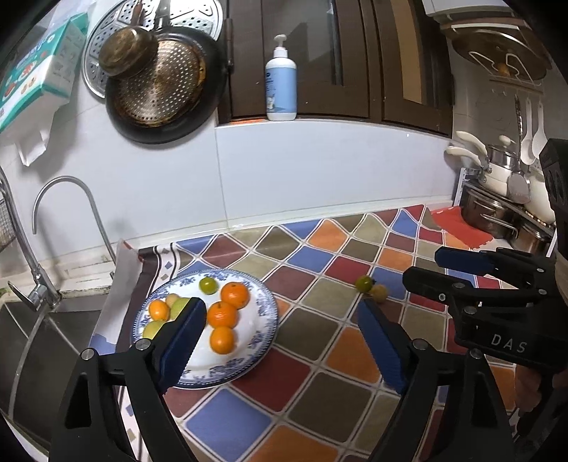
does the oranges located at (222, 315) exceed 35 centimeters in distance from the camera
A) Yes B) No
B) No
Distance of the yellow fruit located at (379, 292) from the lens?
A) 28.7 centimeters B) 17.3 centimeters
A) 28.7 centimeters
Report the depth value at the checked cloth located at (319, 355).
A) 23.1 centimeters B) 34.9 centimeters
A) 23.1 centimeters
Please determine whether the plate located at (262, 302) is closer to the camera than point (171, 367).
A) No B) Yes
A) No
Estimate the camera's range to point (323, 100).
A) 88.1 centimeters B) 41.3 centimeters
B) 41.3 centimeters
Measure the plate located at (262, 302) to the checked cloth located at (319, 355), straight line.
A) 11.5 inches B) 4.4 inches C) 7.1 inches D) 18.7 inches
B) 4.4 inches
